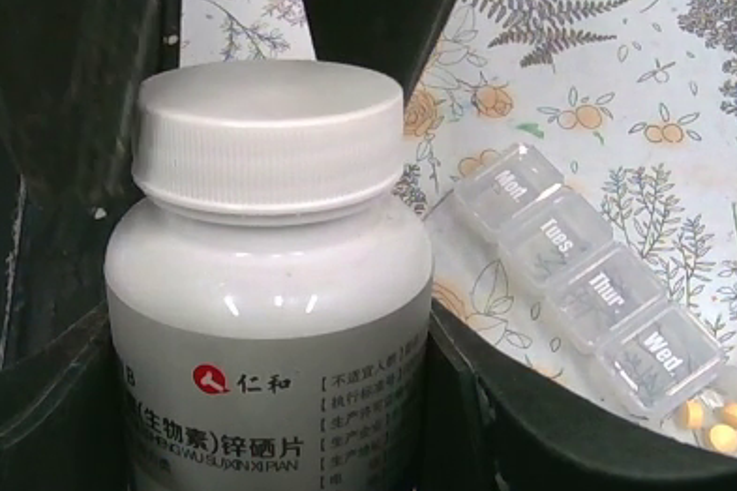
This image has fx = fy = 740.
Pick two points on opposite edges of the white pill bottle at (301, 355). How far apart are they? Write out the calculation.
Actual size ≈ 4.4 cm
Endpoints: (119, 355), (421, 355)
Size in the image = 421 − 119 = 302 px
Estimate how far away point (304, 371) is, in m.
0.096
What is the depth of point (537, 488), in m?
0.070
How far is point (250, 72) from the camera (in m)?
0.112
